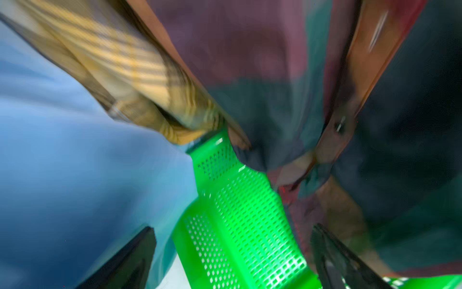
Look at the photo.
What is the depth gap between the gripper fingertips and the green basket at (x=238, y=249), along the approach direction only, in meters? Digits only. 0.11
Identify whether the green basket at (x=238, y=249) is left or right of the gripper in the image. right
